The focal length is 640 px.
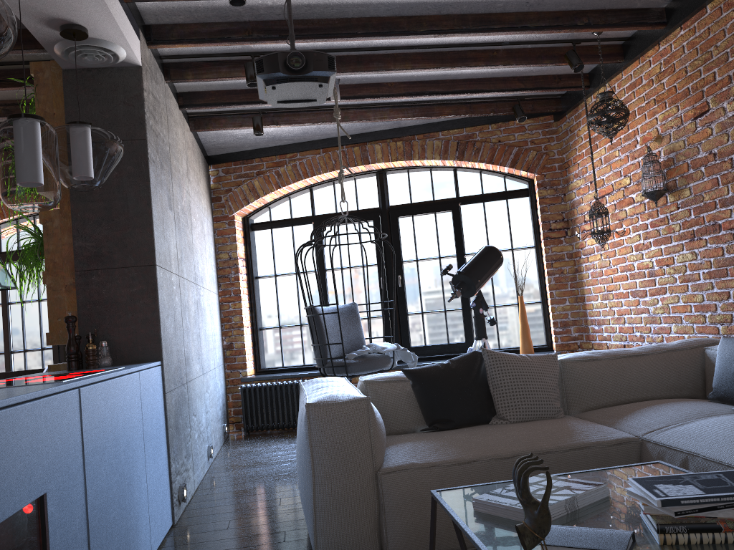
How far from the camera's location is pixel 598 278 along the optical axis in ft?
17.2

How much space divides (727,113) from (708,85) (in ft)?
0.79

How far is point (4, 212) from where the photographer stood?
6688 millimetres

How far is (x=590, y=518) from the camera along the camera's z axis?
1.57m

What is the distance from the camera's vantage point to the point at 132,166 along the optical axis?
334 cm

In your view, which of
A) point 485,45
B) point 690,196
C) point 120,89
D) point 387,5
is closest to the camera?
point 120,89

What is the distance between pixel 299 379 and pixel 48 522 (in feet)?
14.4

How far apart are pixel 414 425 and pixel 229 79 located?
8.32ft

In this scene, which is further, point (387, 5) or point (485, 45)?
point (485, 45)

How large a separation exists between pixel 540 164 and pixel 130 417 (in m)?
4.31

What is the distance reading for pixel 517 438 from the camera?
8.87 feet

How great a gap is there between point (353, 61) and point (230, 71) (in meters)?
0.81

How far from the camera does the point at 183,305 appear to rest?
4050mm

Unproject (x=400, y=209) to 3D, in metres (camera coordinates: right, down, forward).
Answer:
(0.33, -0.68, 6.23)

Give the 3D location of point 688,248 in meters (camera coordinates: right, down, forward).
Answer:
(2.03, -0.20, 4.02)

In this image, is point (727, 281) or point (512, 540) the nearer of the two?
point (512, 540)

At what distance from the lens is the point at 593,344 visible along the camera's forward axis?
5394 millimetres

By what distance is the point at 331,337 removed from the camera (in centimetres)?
455

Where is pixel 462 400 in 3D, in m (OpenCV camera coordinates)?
(0.46, 0.59, 3.06)

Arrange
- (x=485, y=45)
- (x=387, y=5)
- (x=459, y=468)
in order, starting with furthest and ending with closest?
(x=485, y=45) > (x=387, y=5) > (x=459, y=468)

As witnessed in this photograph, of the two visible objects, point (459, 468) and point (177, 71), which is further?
point (177, 71)

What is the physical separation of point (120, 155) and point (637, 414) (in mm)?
2670

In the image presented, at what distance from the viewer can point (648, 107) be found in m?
4.32
